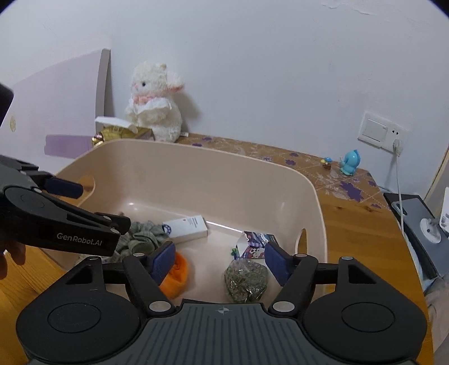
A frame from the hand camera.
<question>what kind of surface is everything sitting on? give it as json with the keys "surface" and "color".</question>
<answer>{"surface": "wooden table", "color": "orange-brown"}</answer>
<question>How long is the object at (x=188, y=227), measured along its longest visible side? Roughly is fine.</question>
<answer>It measures roughly 6 centimetres.</answer>
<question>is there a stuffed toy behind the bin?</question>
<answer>yes, there's a pale plush toy behind it.</answer>
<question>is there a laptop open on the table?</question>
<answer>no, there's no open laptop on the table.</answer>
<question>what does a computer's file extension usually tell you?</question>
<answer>the file's type or format</answer>
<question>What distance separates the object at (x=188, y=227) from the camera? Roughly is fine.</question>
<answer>Approximately 29 centimetres.</answer>
